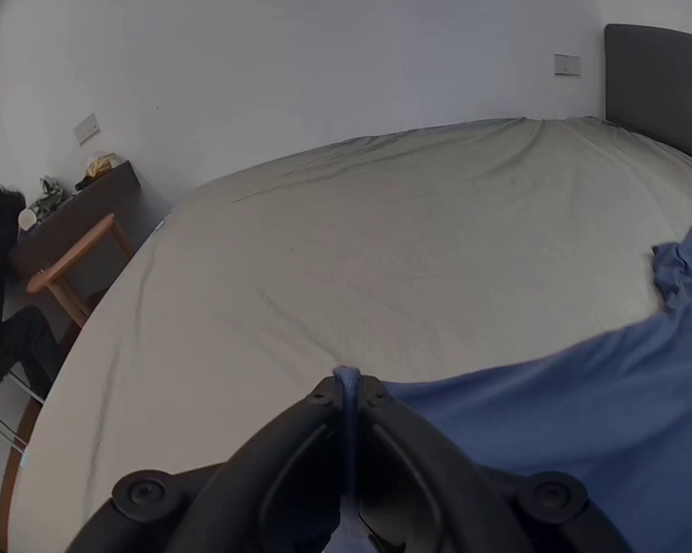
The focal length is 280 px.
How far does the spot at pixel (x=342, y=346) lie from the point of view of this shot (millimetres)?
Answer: It's 337mm away.
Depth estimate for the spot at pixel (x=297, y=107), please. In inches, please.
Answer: That's 35.9in.
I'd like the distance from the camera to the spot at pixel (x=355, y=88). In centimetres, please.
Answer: Depth: 87.6cm.
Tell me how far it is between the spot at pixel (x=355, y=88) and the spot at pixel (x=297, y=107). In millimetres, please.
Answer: Estimated: 224mm.
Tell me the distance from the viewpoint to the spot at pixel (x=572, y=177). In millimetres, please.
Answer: Its depth is about 501mm.
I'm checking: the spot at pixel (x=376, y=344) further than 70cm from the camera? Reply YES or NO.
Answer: NO
